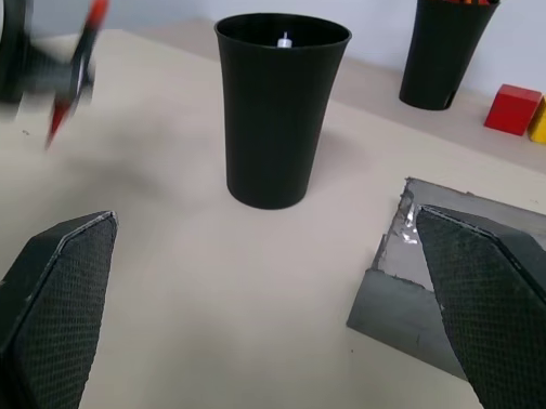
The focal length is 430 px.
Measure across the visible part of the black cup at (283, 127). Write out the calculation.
Physical size ~ 12.9 cm
Edges: (283, 14), (283, 207)
Apparent size = 207 - 14 = 193 px
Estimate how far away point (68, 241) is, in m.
0.076
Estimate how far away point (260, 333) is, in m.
0.208
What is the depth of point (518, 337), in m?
0.066
